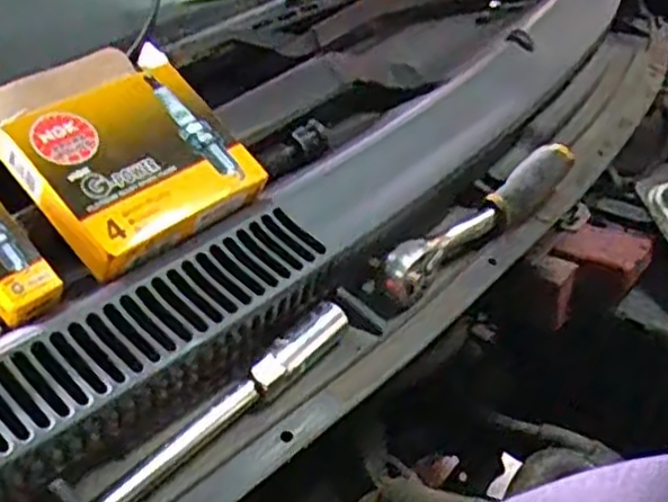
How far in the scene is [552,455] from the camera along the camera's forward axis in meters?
0.589

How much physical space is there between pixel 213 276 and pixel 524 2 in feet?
1.529

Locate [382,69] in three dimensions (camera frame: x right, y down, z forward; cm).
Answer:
(3.4, -12.8, 56.9)

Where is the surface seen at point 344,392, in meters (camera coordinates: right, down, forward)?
(0.005, 0.070, 0.398)

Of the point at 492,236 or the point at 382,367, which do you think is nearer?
the point at 382,367

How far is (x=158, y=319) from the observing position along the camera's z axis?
366 millimetres

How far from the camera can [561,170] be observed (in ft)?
1.719

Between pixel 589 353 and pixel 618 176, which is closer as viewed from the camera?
pixel 589 353

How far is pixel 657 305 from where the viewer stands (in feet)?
1.900

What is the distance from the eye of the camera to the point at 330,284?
0.426 m

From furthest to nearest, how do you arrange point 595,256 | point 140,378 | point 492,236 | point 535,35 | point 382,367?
point 535,35, point 595,256, point 492,236, point 382,367, point 140,378

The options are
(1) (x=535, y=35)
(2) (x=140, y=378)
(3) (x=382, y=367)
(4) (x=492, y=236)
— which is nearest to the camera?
(2) (x=140, y=378)

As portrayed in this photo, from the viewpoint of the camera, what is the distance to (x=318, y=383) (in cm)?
39.4

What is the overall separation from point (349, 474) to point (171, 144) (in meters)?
0.317

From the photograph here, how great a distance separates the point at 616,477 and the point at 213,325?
0.183 m

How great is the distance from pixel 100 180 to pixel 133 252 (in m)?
0.040

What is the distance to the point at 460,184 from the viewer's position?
21.16 inches

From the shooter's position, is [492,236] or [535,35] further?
[535,35]

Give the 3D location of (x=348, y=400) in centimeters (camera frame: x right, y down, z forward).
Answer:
(0.7, 7.4, 39.7)

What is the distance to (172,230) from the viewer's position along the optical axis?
0.395 m

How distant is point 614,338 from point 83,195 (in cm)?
38.2

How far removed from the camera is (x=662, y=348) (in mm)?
564

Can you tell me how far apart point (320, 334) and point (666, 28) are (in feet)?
2.023
